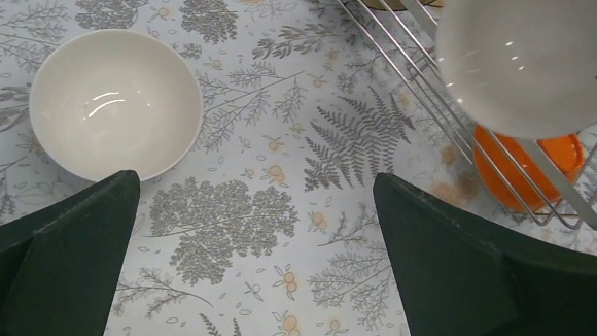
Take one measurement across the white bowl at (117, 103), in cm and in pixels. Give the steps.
Physical span ≈ 11.7 cm
Edges: (30, 105), (202, 105)
Apparent span = 202 - 30 = 172 px
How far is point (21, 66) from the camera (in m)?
0.333
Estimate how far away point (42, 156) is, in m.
0.318
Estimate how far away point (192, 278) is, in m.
0.327
